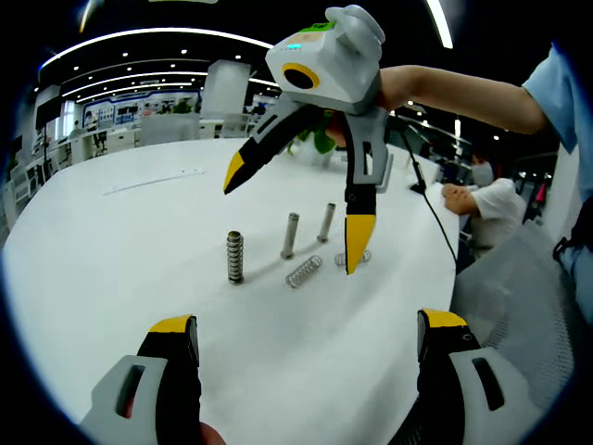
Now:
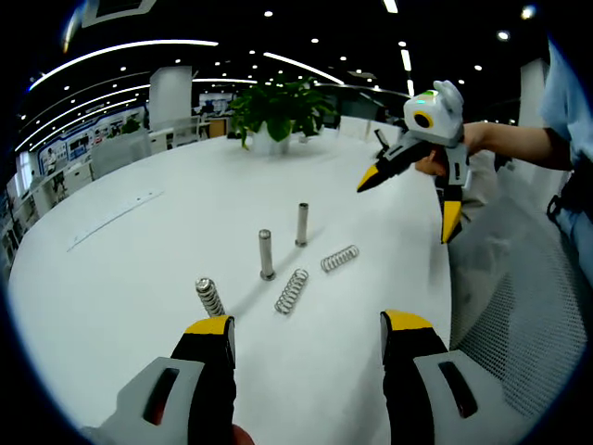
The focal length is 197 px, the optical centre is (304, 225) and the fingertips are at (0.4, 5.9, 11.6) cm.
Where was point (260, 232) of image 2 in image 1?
[290, 215]
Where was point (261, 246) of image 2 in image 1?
[289, 227]
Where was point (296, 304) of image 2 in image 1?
[305, 283]
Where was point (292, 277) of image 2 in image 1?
[307, 261]
